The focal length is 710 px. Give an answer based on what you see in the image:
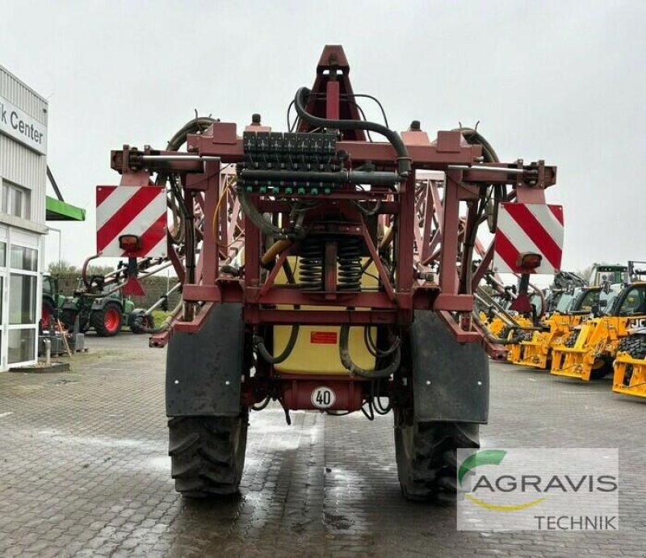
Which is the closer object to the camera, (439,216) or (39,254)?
(439,216)

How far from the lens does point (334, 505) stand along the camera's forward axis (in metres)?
5.34

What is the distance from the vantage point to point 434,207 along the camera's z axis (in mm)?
5820

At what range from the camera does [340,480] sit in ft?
20.2

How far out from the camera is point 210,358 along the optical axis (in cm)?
451

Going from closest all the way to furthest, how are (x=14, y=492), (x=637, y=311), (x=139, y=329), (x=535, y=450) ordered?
(x=14, y=492)
(x=535, y=450)
(x=637, y=311)
(x=139, y=329)

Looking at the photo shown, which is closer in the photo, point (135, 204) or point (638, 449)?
point (135, 204)

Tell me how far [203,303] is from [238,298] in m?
0.43

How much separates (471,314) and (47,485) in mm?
3723

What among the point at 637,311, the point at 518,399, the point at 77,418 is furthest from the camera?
the point at 637,311

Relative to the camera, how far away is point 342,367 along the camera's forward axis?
4.81 meters

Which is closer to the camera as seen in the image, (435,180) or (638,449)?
(435,180)

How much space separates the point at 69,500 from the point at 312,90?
354cm

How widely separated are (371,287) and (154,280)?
35.5 metres

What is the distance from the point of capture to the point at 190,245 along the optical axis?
193 inches

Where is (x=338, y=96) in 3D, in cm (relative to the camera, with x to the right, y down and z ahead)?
(10, -120, 468)

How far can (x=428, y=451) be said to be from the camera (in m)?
4.91

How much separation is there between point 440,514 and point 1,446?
188 inches

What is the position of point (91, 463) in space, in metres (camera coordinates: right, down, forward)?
(-2.19, 1.74, 6.74)

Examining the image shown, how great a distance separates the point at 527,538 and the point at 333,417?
5.19 meters

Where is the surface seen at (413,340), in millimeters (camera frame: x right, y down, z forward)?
(579, 395, 4578)

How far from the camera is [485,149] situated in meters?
4.66

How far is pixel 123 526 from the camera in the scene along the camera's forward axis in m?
4.78
